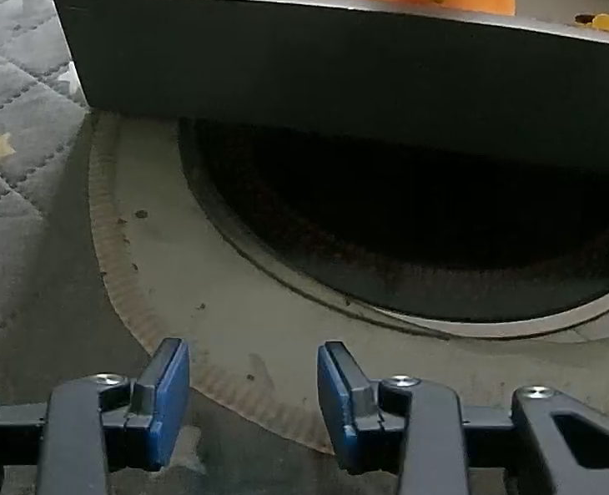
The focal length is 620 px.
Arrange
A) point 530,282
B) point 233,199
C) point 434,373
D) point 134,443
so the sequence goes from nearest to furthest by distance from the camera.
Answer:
point 134,443 → point 434,373 → point 530,282 → point 233,199

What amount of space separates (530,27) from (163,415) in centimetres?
17.3

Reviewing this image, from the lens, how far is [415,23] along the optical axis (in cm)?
20.1

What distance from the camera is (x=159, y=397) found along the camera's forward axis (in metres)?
0.108

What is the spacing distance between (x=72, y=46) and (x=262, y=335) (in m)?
0.148

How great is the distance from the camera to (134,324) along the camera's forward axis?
0.204 metres

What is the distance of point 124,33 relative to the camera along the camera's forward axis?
23.1cm

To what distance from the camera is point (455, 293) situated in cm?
21.4

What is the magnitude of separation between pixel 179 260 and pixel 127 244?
0.022 metres

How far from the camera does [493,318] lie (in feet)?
0.679

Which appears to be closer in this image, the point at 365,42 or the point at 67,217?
the point at 365,42

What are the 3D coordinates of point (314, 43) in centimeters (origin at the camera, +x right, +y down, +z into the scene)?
(0.4, -7.4, 21.8)

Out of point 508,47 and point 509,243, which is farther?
point 509,243

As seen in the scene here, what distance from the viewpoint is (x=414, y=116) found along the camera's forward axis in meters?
0.240

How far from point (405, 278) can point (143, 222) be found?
102 millimetres

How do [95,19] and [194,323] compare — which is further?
[95,19]

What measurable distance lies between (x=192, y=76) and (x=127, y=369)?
12.2cm

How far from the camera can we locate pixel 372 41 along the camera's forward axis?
0.212 metres

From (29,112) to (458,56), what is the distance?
0.657 ft

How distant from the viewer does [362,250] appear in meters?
0.227

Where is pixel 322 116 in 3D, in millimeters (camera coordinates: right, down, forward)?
(8, -53, 250)

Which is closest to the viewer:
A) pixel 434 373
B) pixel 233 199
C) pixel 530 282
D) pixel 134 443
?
pixel 134 443

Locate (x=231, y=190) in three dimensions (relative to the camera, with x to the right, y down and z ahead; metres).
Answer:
(-0.029, -0.023, 0.246)
